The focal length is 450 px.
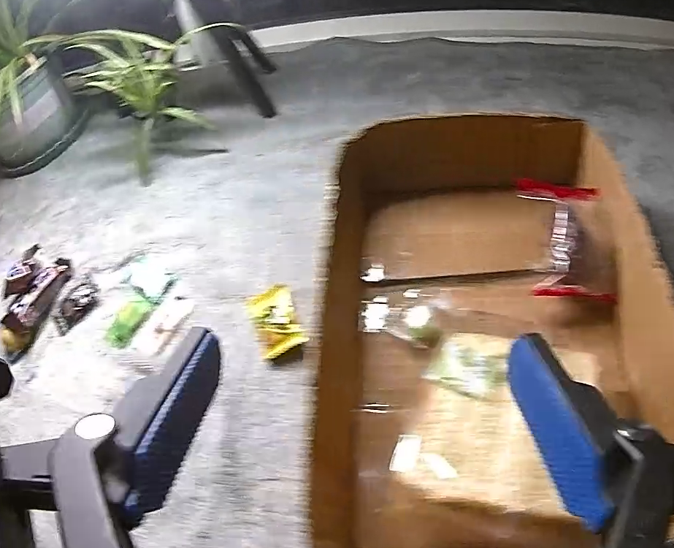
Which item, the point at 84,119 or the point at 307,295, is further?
the point at 84,119

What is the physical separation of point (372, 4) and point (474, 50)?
0.451 feet

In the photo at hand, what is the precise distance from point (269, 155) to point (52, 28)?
1.108ft

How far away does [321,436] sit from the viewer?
18.5 cm

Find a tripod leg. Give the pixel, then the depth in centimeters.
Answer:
(246, 72), 38.4 centimeters

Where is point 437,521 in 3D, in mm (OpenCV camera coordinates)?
(35, 91, 144)

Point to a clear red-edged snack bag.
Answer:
(566, 237)

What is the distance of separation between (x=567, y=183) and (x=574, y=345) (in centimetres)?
12.6

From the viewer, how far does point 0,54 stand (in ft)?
1.178

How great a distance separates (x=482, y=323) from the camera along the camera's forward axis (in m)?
0.250

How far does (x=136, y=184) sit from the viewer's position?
39.2cm

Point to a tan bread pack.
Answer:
(469, 457)

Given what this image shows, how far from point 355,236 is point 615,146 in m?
0.240

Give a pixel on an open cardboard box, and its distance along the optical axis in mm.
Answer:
[332, 340], 216 mm

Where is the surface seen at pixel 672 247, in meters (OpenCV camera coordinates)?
(0.235, -0.011, 0.252)

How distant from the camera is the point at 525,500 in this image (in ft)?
0.430

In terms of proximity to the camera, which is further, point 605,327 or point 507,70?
point 507,70

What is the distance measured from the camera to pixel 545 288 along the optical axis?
0.788ft

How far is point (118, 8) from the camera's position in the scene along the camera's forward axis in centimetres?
42.8

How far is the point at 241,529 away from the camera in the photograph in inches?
8.28

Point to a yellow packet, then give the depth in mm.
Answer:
(277, 322), 275 mm
